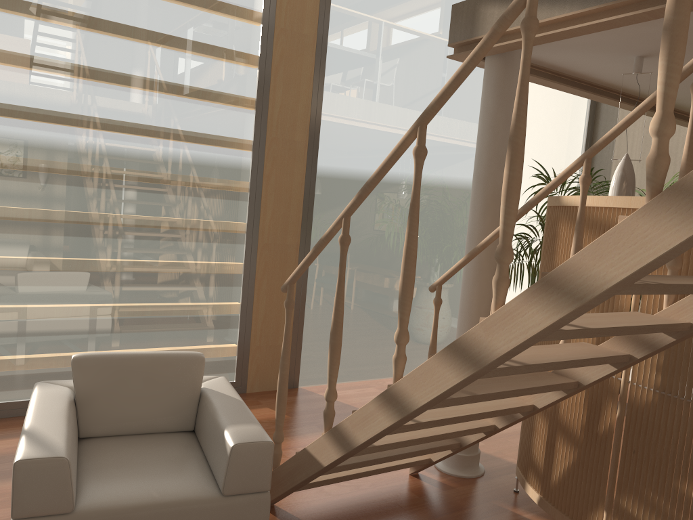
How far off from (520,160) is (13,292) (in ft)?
10.7

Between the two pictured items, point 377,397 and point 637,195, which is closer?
point 377,397

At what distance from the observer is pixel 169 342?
426cm

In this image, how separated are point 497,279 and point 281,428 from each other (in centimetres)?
154

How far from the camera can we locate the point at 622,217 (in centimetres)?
147

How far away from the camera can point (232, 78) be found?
4278 mm

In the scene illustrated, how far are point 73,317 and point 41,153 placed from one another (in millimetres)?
1049

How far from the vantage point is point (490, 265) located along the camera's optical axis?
3416 millimetres

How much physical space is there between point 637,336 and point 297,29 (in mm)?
3329

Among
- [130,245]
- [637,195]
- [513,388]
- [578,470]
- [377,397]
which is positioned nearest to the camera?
[377,397]

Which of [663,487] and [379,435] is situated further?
[663,487]

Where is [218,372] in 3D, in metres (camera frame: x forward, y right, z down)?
(4.49, -0.96, 0.84)

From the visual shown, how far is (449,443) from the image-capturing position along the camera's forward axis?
3082 mm

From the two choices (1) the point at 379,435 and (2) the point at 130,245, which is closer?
(1) the point at 379,435

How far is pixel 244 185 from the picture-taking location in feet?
14.5

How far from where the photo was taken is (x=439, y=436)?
2717 mm

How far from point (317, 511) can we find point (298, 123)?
2.83 meters

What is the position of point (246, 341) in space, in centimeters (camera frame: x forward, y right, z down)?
(458, -76, 62)

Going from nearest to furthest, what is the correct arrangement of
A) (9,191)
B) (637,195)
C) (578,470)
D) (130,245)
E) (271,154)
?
(578,470) < (9,191) < (130,245) < (271,154) < (637,195)

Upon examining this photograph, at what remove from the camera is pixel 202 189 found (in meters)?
4.25

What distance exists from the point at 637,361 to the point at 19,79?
3.62 meters

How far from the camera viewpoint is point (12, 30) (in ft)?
11.5

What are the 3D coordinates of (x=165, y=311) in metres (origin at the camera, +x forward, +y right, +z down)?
(4.21, -1.27, 0.36)
